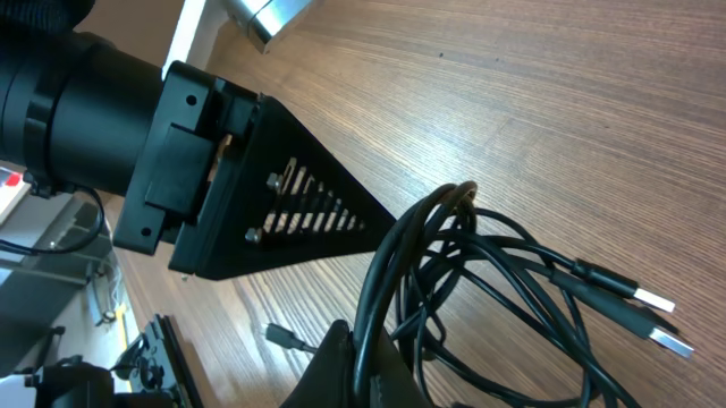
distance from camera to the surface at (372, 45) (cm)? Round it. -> 52 cm
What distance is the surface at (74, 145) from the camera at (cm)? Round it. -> 13 cm
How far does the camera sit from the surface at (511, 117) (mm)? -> 361 mm
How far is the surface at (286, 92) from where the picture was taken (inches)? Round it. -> 23 in
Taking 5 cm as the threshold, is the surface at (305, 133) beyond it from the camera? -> yes
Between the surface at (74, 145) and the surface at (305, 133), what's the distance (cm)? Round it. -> 8 cm
